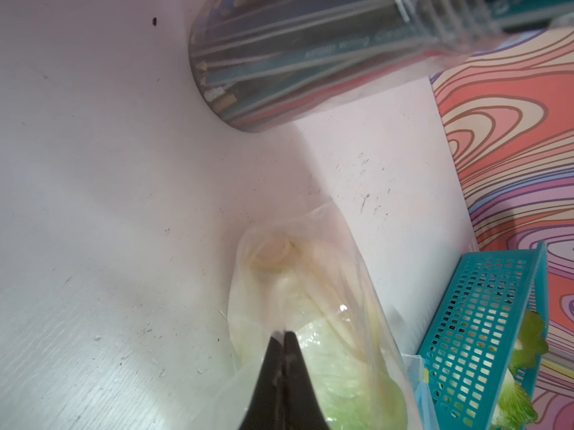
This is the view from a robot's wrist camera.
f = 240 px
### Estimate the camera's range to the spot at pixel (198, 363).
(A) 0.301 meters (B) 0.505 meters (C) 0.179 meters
C

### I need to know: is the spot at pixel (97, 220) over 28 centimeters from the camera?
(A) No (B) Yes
A

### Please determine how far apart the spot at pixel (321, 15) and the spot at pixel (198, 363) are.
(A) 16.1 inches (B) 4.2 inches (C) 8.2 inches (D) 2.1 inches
C

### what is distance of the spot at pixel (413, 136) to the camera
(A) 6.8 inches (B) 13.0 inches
B

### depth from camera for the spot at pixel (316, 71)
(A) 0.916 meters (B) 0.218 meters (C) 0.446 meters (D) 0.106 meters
D

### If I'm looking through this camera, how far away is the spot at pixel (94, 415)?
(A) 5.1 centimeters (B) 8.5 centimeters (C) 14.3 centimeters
C

